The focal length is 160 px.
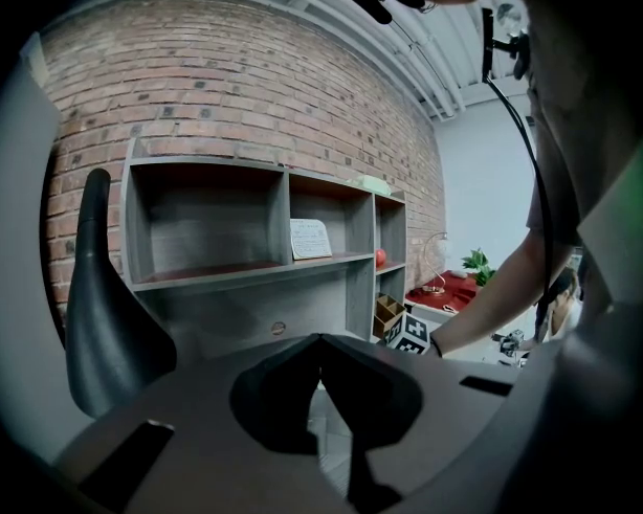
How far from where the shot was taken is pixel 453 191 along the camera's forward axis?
149.6 cm

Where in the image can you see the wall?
[243,93]

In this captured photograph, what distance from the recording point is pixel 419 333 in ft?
0.85

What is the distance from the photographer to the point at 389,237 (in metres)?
0.73

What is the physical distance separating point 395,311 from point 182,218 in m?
0.88

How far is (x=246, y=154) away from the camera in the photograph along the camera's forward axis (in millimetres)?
386

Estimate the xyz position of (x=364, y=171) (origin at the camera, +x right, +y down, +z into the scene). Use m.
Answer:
(0.208, -0.406, 0.682)

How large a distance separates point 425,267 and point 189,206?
1.55 m

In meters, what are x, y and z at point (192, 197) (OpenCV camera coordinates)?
(-0.321, -0.150, 0.311)

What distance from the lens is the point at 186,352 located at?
12.06 inches

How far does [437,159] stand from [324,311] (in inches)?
81.44

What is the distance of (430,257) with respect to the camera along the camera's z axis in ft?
4.24

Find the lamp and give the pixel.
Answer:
[107, 332]

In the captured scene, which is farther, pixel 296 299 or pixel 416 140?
pixel 416 140

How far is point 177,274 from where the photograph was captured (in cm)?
25.3

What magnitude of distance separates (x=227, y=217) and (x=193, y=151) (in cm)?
21.4

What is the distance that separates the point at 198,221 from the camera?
12.89 inches

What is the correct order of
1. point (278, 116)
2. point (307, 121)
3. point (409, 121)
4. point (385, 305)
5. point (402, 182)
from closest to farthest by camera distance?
point (278, 116) < point (307, 121) < point (385, 305) < point (402, 182) < point (409, 121)

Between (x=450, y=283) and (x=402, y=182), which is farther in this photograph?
(x=450, y=283)
